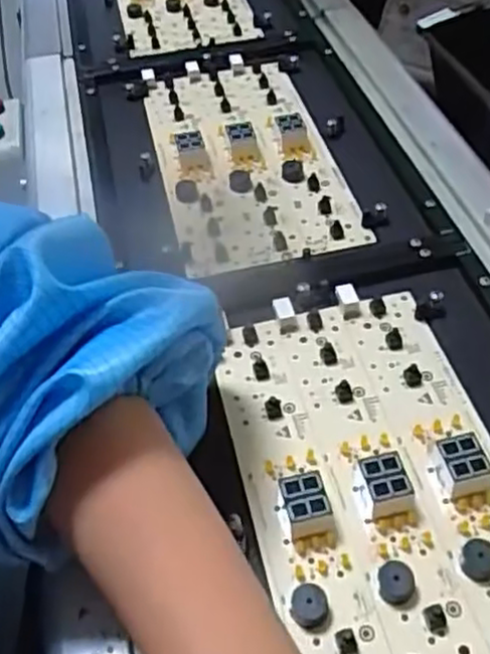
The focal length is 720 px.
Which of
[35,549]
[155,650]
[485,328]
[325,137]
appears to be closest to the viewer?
[155,650]

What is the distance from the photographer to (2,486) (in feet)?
0.91

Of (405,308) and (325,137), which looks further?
(325,137)

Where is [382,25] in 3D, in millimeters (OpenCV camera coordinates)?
(140, -306, 713)

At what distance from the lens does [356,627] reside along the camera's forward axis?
0.33m

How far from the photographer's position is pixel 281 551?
353 millimetres

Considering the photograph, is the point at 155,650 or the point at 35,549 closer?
the point at 155,650

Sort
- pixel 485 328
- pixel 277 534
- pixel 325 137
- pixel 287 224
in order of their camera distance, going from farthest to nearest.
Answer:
pixel 325 137
pixel 287 224
pixel 485 328
pixel 277 534

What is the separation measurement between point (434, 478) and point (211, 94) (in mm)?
411

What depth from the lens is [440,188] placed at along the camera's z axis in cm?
53.8

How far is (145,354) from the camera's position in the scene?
0.28 metres

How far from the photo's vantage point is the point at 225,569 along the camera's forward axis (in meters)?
0.27

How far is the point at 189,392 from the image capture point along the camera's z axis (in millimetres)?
374

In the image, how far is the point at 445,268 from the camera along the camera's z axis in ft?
1.52

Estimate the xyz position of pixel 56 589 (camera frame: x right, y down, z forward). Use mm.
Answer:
(-84, 116, 332)

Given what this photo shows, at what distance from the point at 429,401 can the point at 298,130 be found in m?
0.26

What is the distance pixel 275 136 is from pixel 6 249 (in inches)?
13.90

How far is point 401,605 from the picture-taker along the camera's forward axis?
33.4 cm

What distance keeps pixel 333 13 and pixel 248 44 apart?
10.4 cm

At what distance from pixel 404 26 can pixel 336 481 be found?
514 millimetres

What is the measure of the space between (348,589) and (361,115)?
383mm

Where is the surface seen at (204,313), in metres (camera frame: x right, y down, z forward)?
(-0.018, -0.006, 0.332)

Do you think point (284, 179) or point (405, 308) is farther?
point (284, 179)
